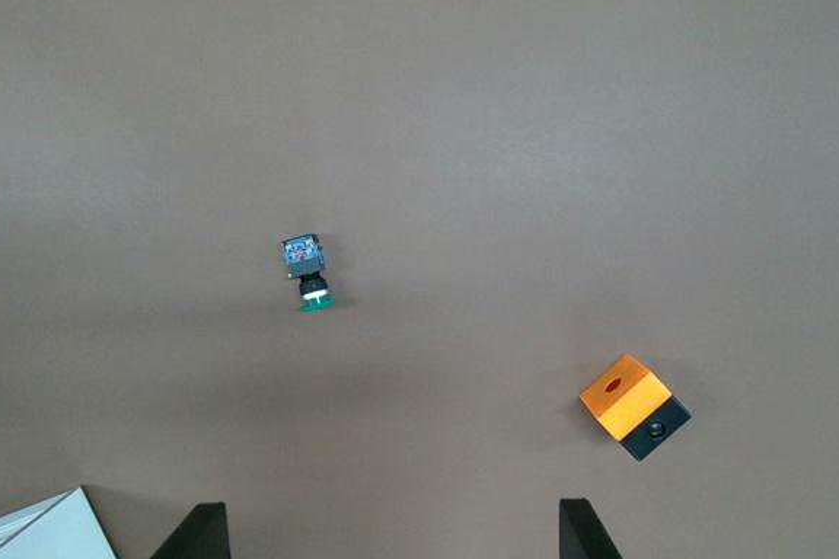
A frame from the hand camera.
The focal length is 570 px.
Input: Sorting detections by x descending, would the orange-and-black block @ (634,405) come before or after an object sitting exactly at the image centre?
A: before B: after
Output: A: before
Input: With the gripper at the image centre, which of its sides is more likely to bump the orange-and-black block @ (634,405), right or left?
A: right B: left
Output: A: right
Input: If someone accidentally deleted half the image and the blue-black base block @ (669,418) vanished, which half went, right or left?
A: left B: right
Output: B: right
